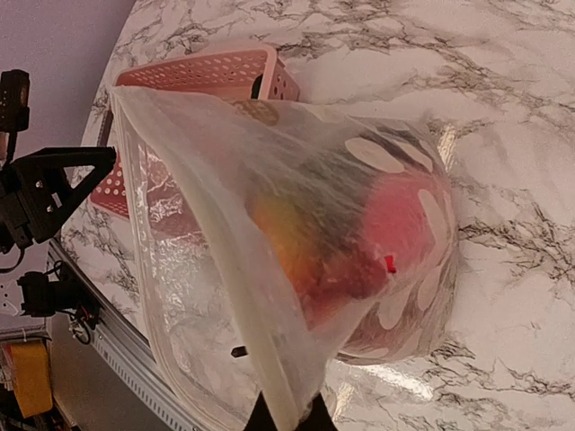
Operator: Is the distance from the camera to the point at [58, 277] greater than the distance to the point at [473, 195]? (yes/no)
Robot: yes
Operator: Which one's nearer, the point at [42, 224] or the point at [520, 258]?
Robot: point at [42, 224]
Operator: Along the viewing direction, how far away is the point at [455, 316] in cm?
Robot: 24.9
Operator: how far away is the point at [522, 191] from the camera in this shot
[cm]
Robot: 22.7
Operator: What's the distance to the point at [497, 178] from the camera position in cm?
Robot: 24.0
Operator: From the point at [58, 277], how far is the point at [455, 316] in cm?
Robot: 79.2
